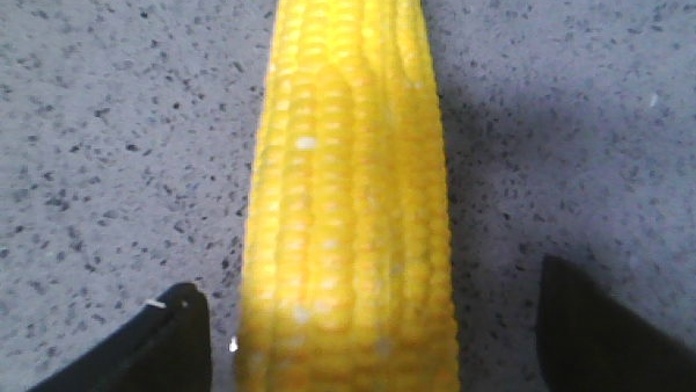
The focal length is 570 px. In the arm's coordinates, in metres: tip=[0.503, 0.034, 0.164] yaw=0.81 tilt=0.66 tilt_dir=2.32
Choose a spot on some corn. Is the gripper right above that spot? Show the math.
Corn: pixel (349, 351)
Where the gripper would land: (381, 321)
Gap right in the picture ≈ -0.007 m
Gap up in the picture ≈ -0.005 m
Picture right, in the arm's axes = (cos(yaw), sin(yaw)) = (cos(0.81), sin(0.81)) = (0.689, 0.724)
Picture up, in the arm's axes = (-sin(yaw), cos(yaw)) = (-0.724, 0.689)
Move = gap right × picture right + gap up × picture up = -0.007 × (0.689, 0.724) + (-0.005) × (-0.724, 0.689) = (-0.001, -0.009) m
New position = tip + move = (0.503, 0.034) + (-0.001, -0.009) = (0.502, 0.025) m
Distance to move = √((-0.001)² + (-0.009)²) = 0.009 m
Lined up (within 0.02 m)? 0.009 < 0.02, so yes
